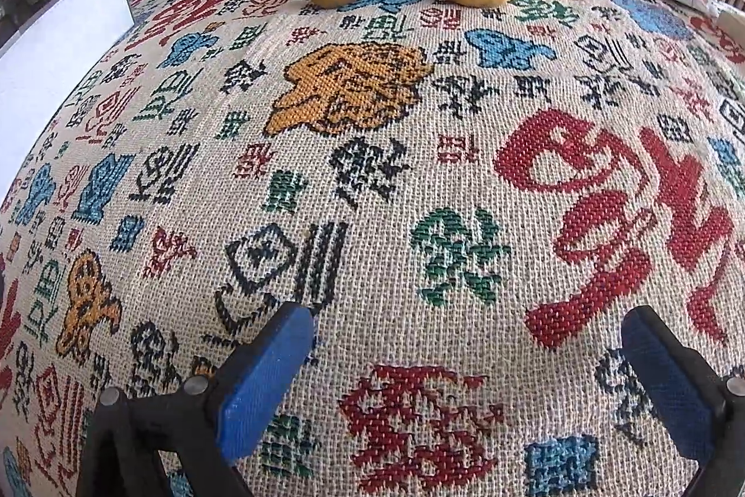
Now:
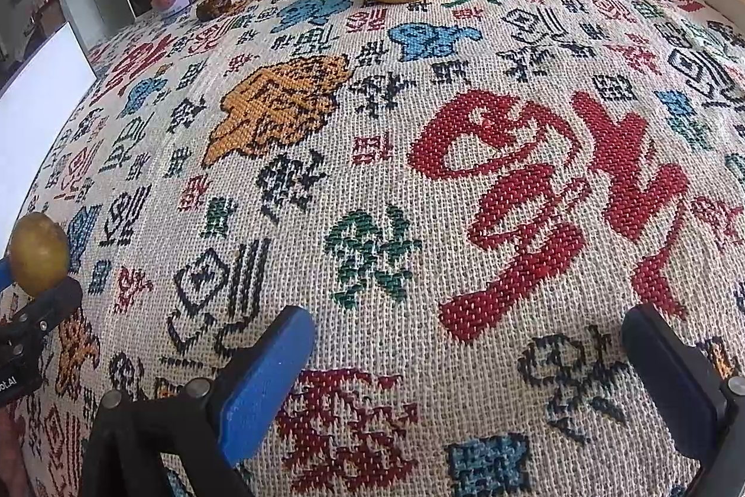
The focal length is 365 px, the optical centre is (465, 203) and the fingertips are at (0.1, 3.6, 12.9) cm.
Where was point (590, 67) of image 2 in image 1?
[656, 105]
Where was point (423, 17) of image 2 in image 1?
[498, 26]
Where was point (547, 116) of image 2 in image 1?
[620, 146]
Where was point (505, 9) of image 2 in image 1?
[576, 34]
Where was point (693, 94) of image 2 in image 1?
[738, 146]
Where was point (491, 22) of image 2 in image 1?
[563, 44]
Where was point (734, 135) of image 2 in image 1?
out of view
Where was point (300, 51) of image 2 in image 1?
[373, 35]
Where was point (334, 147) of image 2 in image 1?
[418, 140]
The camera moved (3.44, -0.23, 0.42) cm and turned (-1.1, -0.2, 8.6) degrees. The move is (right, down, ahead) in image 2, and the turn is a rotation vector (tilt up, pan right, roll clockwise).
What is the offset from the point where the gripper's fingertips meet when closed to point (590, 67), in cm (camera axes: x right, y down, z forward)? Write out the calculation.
Same point in image 1: (656, 105)
Lens distortion: too large to triangulate
Estimated depth ≈ 18.6 cm
Right of the camera ≈ 7.0 cm
Down from the camera ≈ -7.6 cm
Offset = (right, down, depth) - fingertips = (7.0, -7.6, 18.6) - (0.1, 3.6, 12.9) = (6.9, -11.2, 5.7) cm
If I closed now, would that point be between the fingertips? no
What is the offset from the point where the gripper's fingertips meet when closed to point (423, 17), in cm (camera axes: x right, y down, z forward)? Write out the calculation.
Same point in image 1: (498, 26)
Lens distortion: too large to triangulate
Estimated depth ≈ 23.1 cm
Right of the camera ≈ -3.0 cm
Down from the camera ≈ -13.0 cm
Offset = (right, down, depth) - fingertips = (-3.0, -13.0, 23.1) - (0.1, 3.6, 12.9) = (-3.1, -16.6, 10.2) cm
If I closed now, would that point be between the fingertips? no
